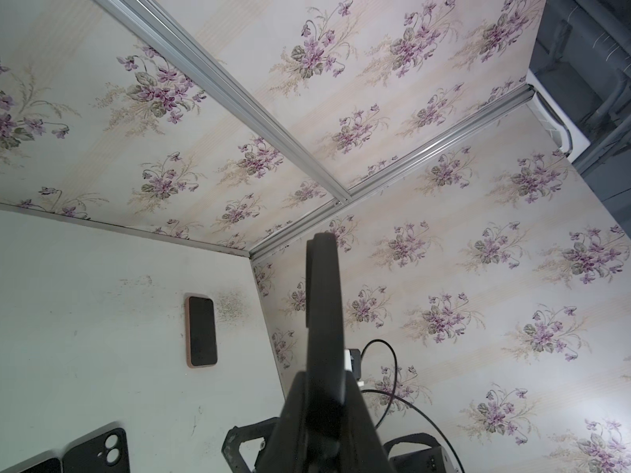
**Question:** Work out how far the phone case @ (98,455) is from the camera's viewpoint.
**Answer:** approximately 39.8 cm

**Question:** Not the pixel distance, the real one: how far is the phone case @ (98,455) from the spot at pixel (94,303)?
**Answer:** approximately 21.6 cm

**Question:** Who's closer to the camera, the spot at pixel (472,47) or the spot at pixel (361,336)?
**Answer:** the spot at pixel (472,47)

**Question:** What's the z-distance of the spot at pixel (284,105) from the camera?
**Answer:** approximately 52.5 cm

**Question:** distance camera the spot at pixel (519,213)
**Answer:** approximately 68.1 cm

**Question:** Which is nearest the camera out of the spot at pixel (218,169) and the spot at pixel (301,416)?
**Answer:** the spot at pixel (301,416)

